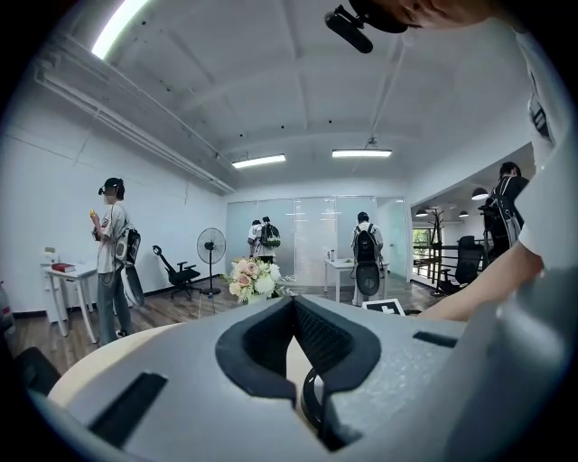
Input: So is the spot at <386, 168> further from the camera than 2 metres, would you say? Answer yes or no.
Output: Yes
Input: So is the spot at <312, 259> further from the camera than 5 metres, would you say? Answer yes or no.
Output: No
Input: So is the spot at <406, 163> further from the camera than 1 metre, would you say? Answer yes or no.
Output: Yes
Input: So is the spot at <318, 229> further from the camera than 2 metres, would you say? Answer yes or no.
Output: Yes
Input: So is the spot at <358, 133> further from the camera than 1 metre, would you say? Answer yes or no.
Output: Yes
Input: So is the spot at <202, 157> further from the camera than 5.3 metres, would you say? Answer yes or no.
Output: No
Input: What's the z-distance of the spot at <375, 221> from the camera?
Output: The camera's distance to the spot at <375, 221> comes out to 3.40 metres.
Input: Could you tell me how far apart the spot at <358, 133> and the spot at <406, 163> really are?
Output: The estimated distance from the spot at <406, 163> to the spot at <358, 133> is 2.20 metres.
